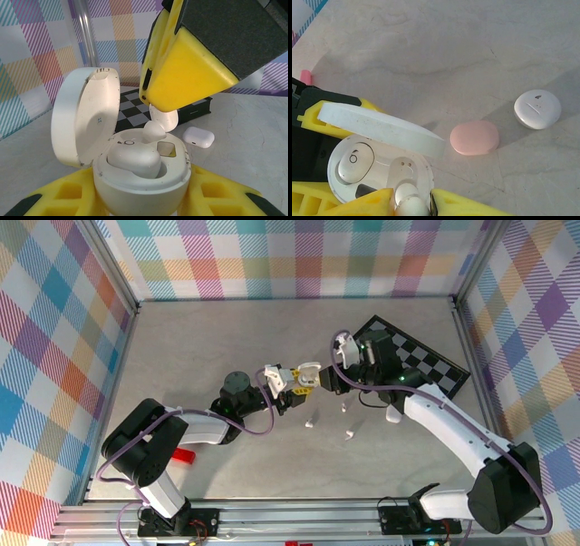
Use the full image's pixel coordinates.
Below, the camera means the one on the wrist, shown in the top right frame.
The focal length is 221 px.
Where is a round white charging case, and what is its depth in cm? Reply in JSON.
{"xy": [372, 175], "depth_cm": 11.3}
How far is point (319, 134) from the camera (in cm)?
17.3
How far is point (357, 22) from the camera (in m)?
0.52
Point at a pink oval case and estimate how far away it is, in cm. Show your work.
Pixel: (474, 137)
Edge pixels: (449, 140), (499, 135)
Apparent size = sqrt((499 - 449)^2 + (140 - 135)^2) = 50 px
Actual size: about 6.0 cm
Distance from the camera = focal length * actual size / apparent size = 221 * 6.0 / 50 = 26.5 cm
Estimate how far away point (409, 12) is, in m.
0.45
